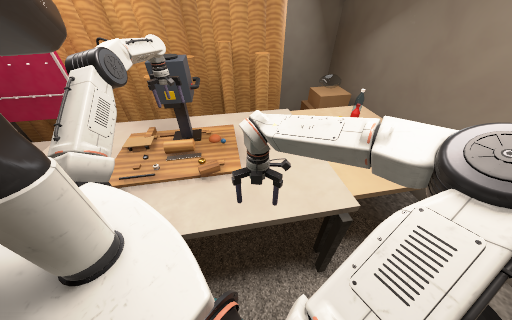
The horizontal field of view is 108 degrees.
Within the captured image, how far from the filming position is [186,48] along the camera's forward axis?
200.2cm

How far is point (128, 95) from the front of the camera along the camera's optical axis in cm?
209.8

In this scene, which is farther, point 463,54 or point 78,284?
point 463,54

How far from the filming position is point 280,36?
2075 millimetres

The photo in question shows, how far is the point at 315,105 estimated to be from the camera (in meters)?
2.721

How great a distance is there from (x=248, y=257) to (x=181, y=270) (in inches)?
59.04

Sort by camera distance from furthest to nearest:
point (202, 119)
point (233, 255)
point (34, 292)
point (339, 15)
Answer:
point (339, 15), point (202, 119), point (233, 255), point (34, 292)

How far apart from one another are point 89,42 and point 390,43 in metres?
3.121

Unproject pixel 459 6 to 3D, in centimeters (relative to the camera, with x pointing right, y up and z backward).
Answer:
(161.2, 121.6, -149.3)

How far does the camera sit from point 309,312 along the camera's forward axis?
0.203m

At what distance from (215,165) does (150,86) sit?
1.822 ft

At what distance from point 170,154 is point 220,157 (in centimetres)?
37.6

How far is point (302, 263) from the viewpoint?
1523 millimetres

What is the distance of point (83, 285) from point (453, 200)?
418 millimetres

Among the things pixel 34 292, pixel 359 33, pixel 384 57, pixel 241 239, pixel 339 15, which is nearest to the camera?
pixel 34 292

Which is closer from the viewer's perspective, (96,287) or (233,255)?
(96,287)

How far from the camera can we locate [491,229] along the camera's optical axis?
179 millimetres

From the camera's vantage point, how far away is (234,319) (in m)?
0.260

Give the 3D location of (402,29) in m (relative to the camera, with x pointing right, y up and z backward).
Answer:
(1.529, 1.362, -1.968)

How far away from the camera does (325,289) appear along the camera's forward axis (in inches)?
8.21

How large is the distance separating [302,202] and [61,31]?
42.01 inches

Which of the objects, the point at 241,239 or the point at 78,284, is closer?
the point at 78,284

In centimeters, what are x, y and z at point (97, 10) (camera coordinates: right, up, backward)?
(-140.8, 132.8, -167.5)
